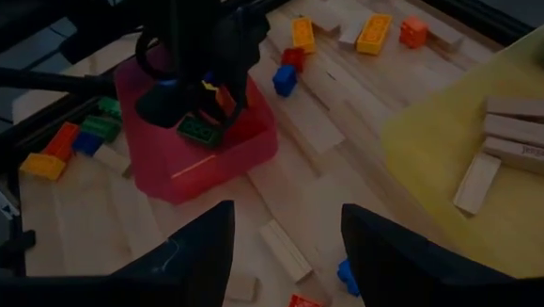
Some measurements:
Between the spot at (278,130) and the spot at (365,201), the nearer to the camera turns out to be the spot at (365,201).
The spot at (171,147) sits 45.6 cm from the camera.
Seen from the camera, the spot at (516,185) lies at a depth of 33.2 cm.
Looking through the camera, the spot at (86,269) is about 38.9 cm away.
The distance between the lens and the spot at (222,227) is 8.3 cm.
The spot at (516,185) and the spot at (86,269) are 52.4 cm apart.
Measured point to point, the spot at (171,147) and the spot at (278,130) are 16.4 cm apart.
